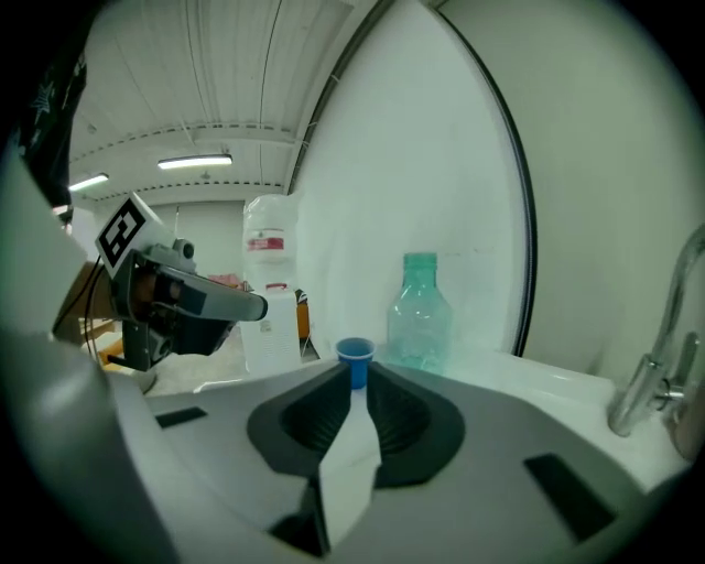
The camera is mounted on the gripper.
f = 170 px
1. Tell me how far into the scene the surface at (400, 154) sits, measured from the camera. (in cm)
It's 47.5 cm away.
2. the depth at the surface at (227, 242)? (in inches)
Estimated at 133.3 in.
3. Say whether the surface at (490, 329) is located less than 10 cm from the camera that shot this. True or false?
False.
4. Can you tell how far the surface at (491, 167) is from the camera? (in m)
Estimated at 0.242 m.
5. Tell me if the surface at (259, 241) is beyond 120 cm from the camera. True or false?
False.
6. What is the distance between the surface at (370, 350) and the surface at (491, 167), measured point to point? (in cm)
My estimate is 43.8 cm.
